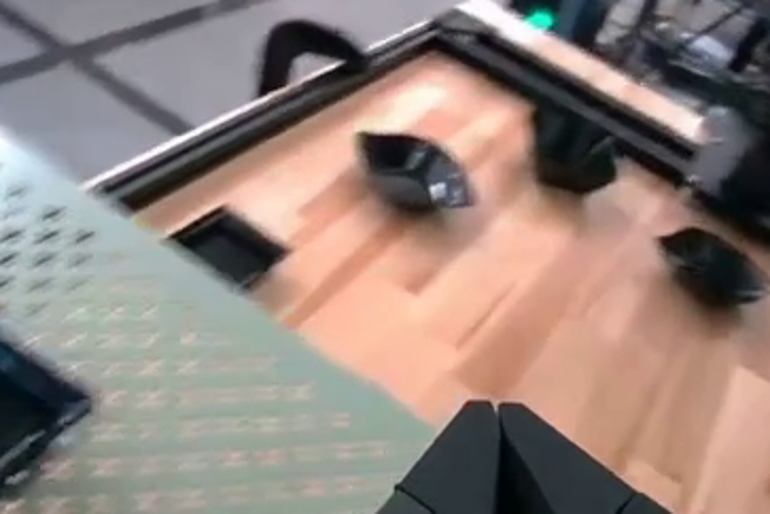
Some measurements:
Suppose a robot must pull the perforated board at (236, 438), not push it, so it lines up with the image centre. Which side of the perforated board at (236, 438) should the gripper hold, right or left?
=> Right
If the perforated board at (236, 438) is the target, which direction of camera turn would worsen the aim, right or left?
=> Right
